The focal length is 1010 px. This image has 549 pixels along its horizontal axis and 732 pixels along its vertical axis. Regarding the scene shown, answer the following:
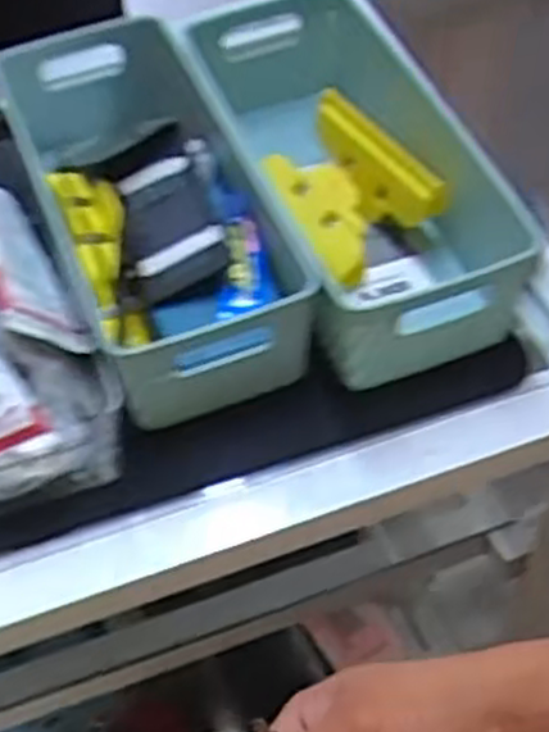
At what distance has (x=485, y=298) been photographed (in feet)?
1.587

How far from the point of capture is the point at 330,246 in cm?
54.4

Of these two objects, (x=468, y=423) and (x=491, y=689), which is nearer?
(x=491, y=689)

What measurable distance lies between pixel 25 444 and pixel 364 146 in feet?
0.798

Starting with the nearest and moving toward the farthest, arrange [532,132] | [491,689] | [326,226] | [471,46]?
[491,689] → [326,226] → [471,46] → [532,132]

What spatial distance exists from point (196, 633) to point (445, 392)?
0.245m

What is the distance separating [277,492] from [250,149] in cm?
26.5

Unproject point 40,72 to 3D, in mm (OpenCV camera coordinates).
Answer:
(-134, -166, 592)

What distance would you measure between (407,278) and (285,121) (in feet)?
0.509

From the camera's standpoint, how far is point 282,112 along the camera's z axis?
645 millimetres

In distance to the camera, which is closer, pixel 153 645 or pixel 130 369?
pixel 130 369

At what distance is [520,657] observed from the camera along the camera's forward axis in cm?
45.1

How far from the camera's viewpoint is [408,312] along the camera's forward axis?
1.523 ft

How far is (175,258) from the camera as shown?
20.10 inches

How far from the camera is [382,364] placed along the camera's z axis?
1.614 feet

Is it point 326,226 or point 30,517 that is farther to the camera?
point 326,226

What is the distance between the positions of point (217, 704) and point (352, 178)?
28.59 inches

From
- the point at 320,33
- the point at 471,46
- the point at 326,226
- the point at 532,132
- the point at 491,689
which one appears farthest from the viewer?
the point at 532,132

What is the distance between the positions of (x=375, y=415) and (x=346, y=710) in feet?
0.486

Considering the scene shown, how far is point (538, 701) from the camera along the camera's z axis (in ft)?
1.431

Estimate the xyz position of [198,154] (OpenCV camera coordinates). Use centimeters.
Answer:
(-4.1, -11.1, 54.8)

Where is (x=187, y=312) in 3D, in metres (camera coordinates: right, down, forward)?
(-0.043, -0.026, 0.504)

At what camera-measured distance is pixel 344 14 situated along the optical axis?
1.998ft
